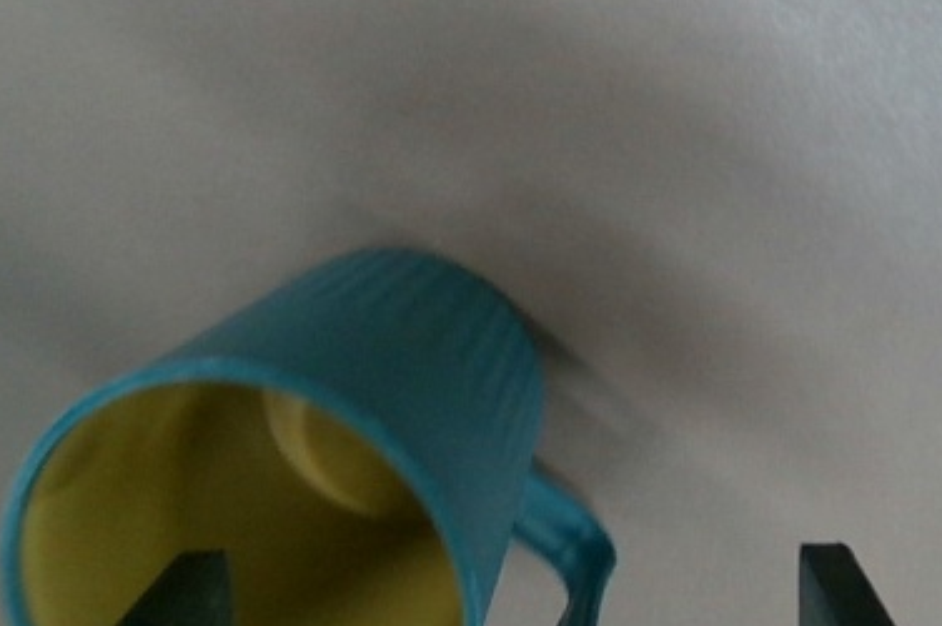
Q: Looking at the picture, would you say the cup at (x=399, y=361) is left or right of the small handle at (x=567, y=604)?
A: left
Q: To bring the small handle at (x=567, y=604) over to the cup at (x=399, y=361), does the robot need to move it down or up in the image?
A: up
